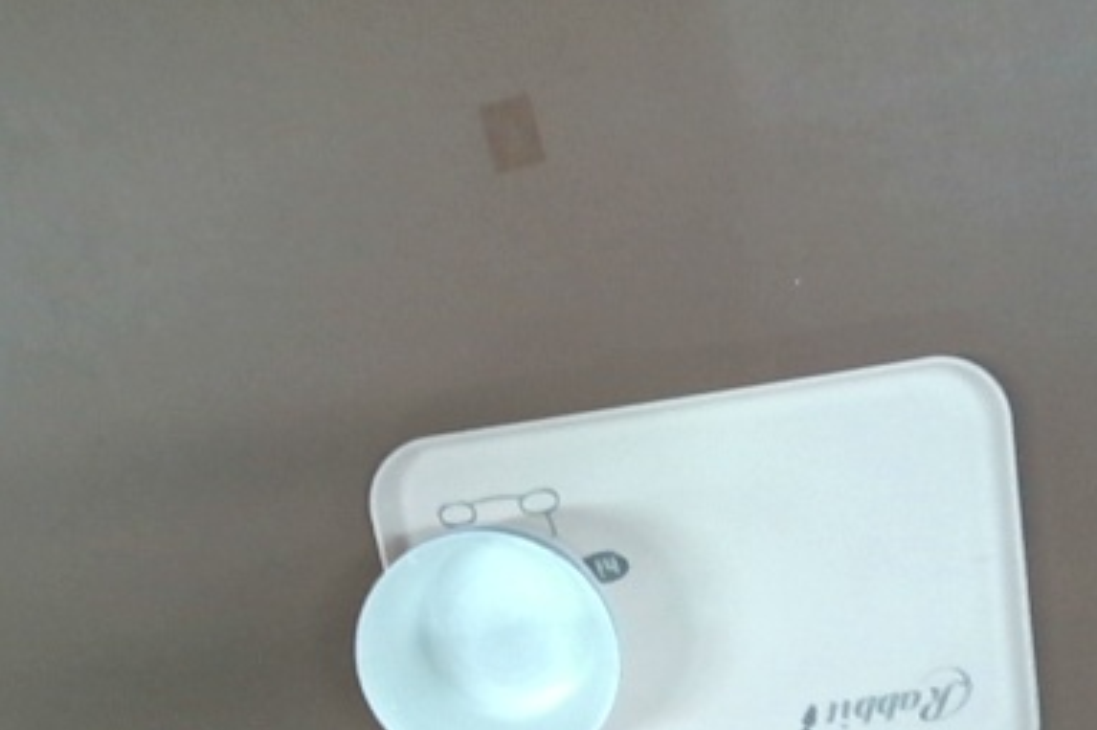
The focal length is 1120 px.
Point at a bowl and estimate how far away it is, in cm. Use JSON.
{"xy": [483, 656], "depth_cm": 54.7}
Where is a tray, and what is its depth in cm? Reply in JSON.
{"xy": [868, 561], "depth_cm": 54.3}
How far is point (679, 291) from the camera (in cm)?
51.8
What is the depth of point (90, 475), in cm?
55.1
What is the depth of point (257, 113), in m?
0.506
